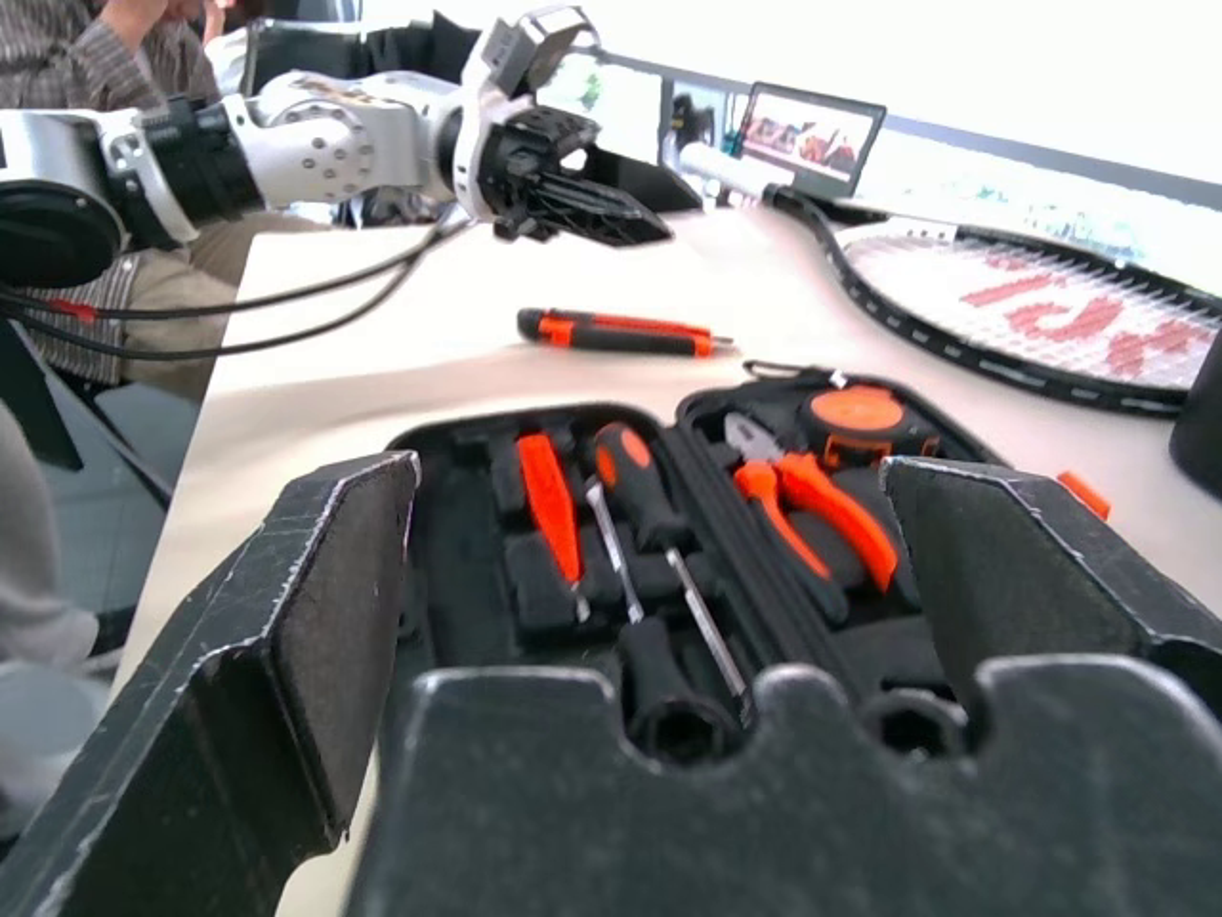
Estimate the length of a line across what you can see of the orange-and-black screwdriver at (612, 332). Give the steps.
True span ≈ 14.8 cm
Opposite edges: (517, 324), (732, 344)
Span in the image = √((732 − 517)² + (344 − 324)²) = 216 px
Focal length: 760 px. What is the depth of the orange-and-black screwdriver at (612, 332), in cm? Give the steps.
Depth = focal length × true span ÷ span in the image = 760 × 14.8 ÷ 216 = 52.1 cm
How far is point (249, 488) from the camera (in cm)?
37.7
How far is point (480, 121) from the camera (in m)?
0.379
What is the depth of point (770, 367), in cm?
46.4
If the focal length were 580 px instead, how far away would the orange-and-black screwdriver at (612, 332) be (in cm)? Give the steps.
Depth = focal length × true span ÷ span in the image = 580 × 14.8 ÷ 216 = 39.7 cm
